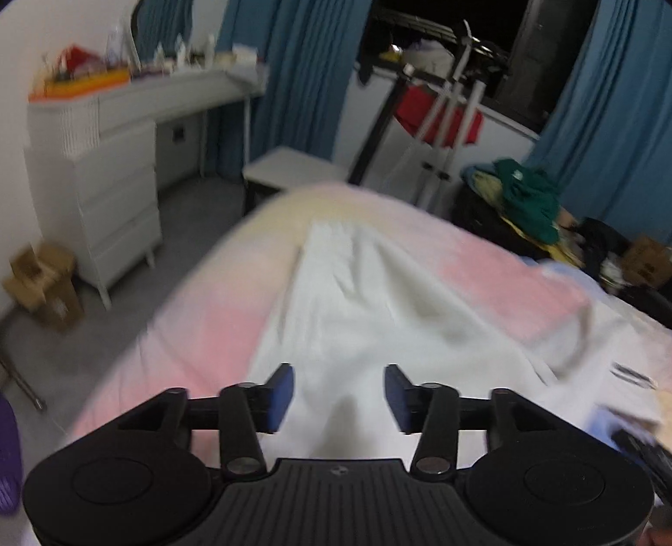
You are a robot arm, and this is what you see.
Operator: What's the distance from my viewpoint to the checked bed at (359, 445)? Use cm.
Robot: checked bed not found
Operator: how far away is pixel (565, 345) from the camera in this shot
Use cm.
Robot: 48.4
Operator: What is the depth value of pixel (156, 220)? Use cm.
Robot: 120.8
